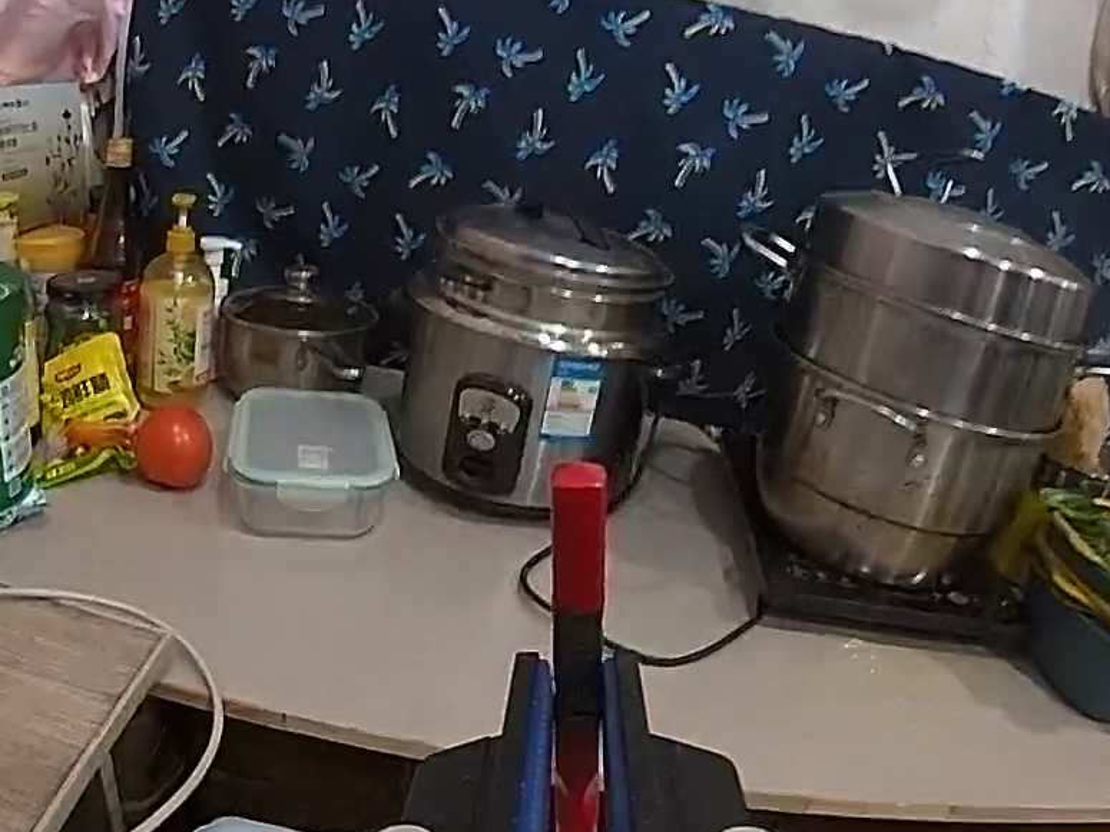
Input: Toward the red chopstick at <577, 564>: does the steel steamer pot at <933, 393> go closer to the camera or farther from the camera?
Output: closer
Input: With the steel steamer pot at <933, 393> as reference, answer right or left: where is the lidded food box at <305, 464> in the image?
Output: left
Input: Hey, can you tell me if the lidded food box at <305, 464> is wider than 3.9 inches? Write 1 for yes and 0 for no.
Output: 1
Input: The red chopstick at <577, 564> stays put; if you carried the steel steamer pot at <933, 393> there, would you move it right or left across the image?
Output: left
